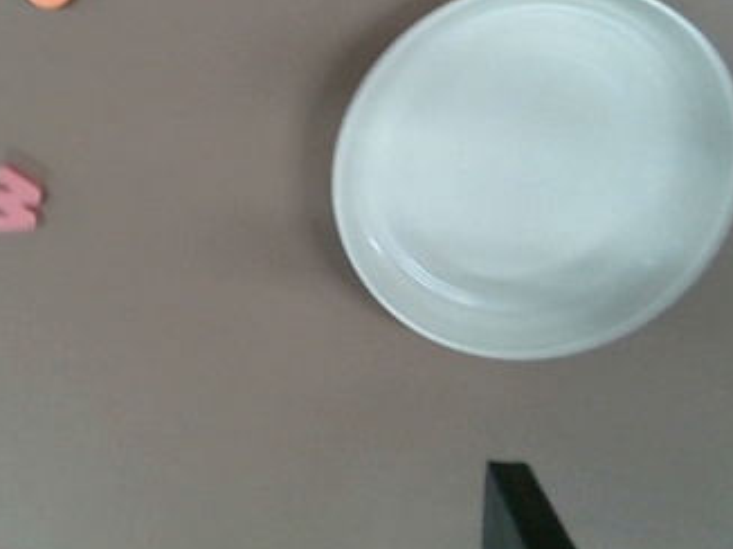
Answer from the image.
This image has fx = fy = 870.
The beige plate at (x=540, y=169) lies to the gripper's right.
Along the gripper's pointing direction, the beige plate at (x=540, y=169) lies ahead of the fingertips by 27.9 cm.
